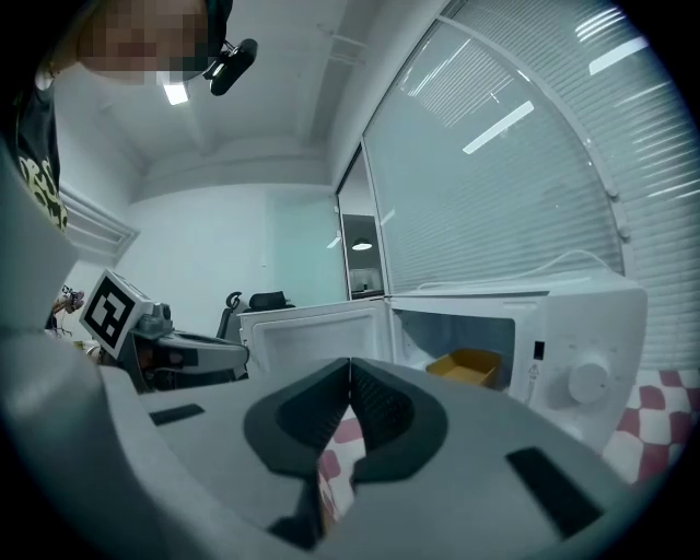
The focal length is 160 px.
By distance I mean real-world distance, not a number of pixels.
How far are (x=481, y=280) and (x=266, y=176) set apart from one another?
241.2cm

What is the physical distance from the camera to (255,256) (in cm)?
166.1

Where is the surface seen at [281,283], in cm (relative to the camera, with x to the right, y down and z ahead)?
(-74.9, 7.1, 171.9)

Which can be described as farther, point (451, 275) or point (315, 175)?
point (315, 175)

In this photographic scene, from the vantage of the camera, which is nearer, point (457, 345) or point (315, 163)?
point (457, 345)

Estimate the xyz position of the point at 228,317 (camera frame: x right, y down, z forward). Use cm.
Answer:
(-104.5, 34.6, 120.3)

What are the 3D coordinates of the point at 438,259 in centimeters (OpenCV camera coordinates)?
(40.1, -8.0, 70.1)

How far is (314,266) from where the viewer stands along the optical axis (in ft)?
6.093

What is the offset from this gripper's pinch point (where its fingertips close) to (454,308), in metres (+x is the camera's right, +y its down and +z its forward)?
(0.172, -0.003, 0.128)

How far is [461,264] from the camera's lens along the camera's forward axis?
1.941 ft

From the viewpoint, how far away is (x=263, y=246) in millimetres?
1698

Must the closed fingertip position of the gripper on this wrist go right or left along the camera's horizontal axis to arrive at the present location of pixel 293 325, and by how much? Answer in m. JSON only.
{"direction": "left", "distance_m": 0.119}

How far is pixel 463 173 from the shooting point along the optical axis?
511 mm

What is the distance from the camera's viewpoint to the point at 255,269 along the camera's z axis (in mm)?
1648

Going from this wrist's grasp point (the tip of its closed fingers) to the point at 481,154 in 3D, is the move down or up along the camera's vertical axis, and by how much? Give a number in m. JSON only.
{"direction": "up", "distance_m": 0.496}

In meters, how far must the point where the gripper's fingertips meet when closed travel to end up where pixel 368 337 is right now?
0.314

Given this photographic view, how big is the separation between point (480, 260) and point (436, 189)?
1.224 feet

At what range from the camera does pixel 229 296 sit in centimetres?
144.1

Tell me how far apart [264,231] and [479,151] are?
1947mm

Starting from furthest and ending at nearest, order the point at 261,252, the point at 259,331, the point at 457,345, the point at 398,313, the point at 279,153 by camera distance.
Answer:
the point at 279,153 > the point at 261,252 > the point at 457,345 > the point at 398,313 > the point at 259,331

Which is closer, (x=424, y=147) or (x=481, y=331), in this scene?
(x=481, y=331)

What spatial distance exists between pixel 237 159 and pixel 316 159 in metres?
1.112

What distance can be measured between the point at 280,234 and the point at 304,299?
787 mm

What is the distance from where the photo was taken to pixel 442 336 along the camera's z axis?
48.8 centimetres

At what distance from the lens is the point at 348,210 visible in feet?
7.446

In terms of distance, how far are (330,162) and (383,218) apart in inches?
62.84

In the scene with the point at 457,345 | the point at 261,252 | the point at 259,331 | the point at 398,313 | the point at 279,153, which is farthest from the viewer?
the point at 279,153
